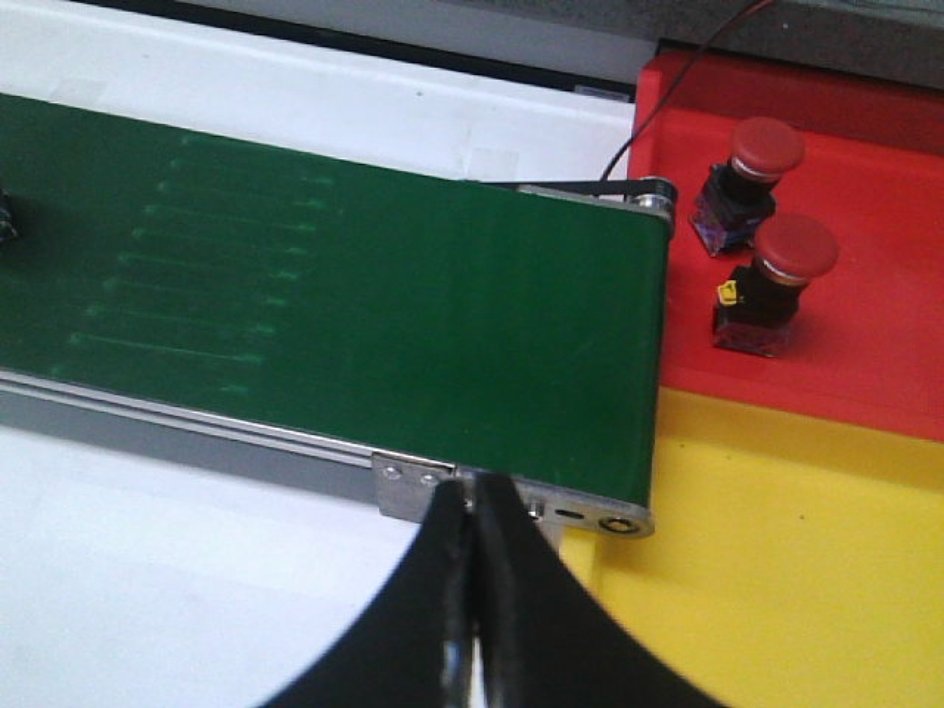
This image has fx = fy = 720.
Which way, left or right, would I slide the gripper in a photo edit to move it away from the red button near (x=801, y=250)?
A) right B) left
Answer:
B
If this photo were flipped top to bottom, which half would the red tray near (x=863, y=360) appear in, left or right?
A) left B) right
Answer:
B
